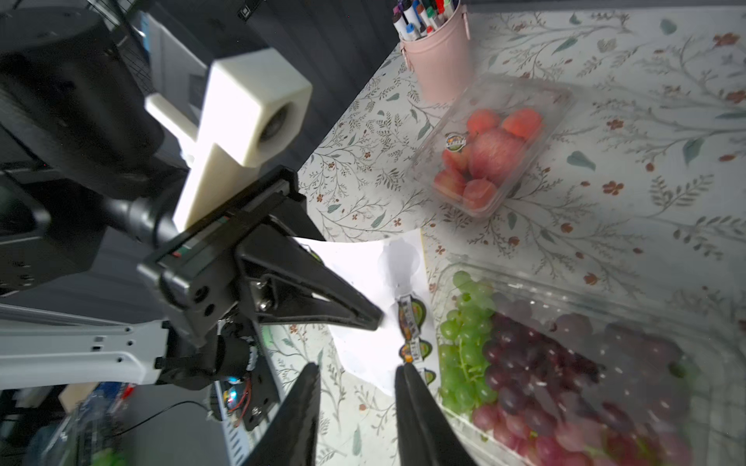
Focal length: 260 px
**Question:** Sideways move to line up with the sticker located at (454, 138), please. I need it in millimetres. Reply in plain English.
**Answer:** For the fingers to line up with the sticker located at (454, 138), the hand should shift 116 millimetres right.

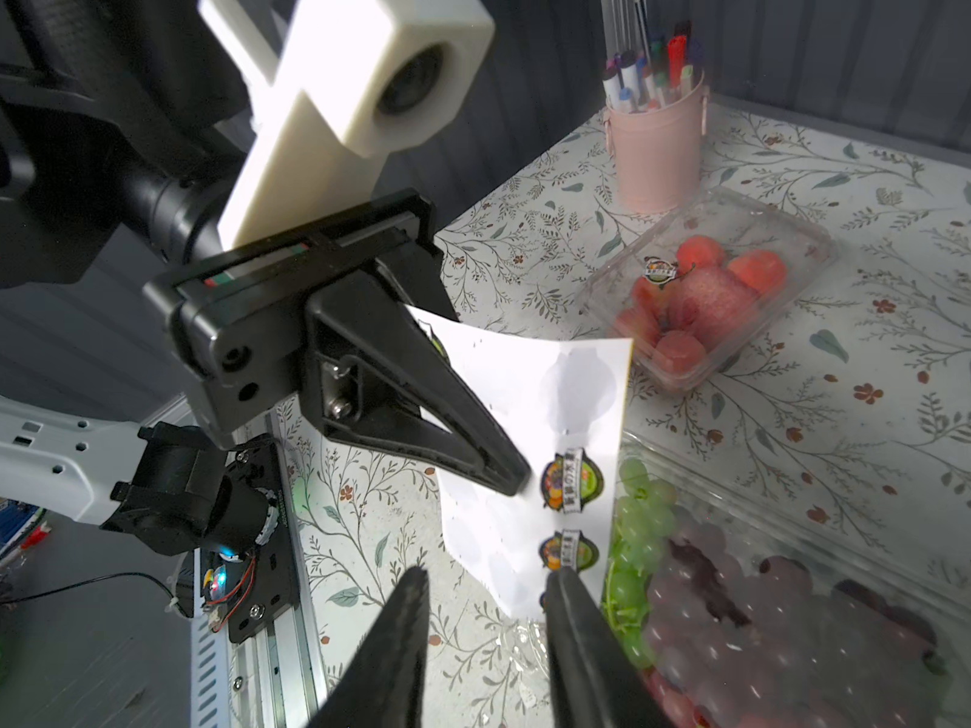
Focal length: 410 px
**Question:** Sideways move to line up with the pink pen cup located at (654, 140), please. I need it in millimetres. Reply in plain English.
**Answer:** For the fingers to line up with the pink pen cup located at (654, 140), the hand should shift 163 millimetres right.

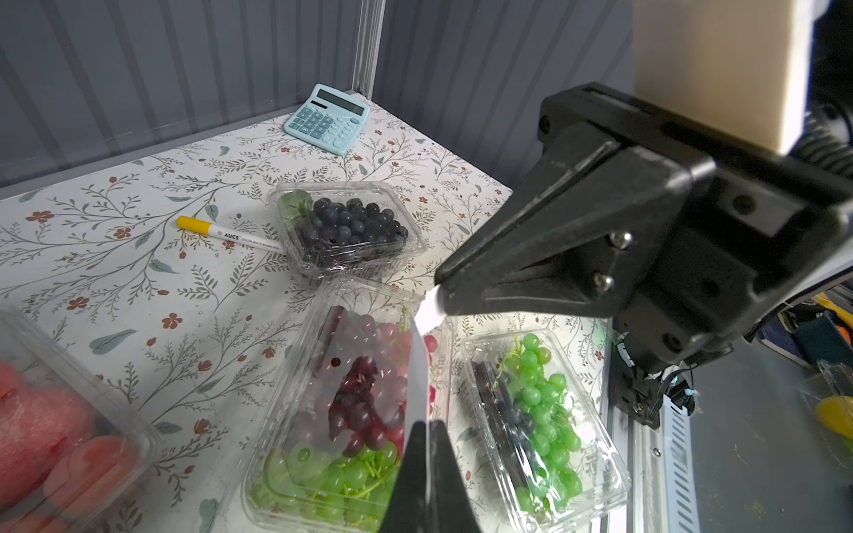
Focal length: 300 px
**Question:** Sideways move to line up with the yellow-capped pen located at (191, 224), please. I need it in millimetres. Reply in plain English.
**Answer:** For the fingers to line up with the yellow-capped pen located at (191, 224), the hand should shift 291 millimetres left.

